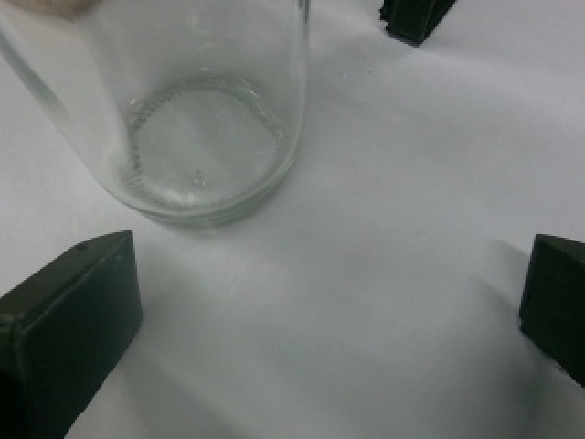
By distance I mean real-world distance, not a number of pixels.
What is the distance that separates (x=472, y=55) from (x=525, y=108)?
1.06 inches

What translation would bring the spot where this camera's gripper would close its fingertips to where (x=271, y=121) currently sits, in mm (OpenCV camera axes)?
(-15, -38, 7)

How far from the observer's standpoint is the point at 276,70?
130 mm

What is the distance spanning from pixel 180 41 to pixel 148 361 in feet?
0.34

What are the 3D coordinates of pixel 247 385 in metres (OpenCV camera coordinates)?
(-0.010, 0.036, 0.086)

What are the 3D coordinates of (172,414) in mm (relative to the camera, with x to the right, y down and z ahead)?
(-25, 41, 83)

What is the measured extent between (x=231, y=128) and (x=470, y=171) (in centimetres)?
7.1

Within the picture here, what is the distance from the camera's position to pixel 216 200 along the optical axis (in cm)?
10.6

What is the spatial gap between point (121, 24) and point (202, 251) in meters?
0.09

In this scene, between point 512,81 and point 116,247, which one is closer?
point 116,247

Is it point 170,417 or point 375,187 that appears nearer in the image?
point 170,417

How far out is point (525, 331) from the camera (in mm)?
91

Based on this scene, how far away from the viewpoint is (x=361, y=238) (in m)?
0.10

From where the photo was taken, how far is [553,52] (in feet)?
0.46

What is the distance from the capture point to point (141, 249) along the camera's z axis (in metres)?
0.10

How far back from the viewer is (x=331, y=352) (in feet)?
0.30

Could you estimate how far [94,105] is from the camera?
118 mm

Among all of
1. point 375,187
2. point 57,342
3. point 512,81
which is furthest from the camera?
point 512,81

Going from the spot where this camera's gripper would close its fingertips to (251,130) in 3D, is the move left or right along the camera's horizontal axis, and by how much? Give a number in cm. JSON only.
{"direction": "left", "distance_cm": 2.1}

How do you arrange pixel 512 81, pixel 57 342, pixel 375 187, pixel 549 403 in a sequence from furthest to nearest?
pixel 512 81 → pixel 375 187 → pixel 549 403 → pixel 57 342

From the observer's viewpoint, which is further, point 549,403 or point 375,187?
point 375,187

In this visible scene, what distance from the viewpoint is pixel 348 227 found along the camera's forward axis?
0.346ft

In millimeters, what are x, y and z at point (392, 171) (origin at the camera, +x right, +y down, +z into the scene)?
(29, -14, 114)

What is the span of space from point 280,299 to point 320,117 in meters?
0.06

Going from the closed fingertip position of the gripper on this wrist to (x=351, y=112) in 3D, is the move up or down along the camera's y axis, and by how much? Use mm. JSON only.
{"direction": "up", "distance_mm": 42}

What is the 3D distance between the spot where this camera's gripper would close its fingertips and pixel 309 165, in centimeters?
2.5

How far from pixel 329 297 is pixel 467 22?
118 millimetres
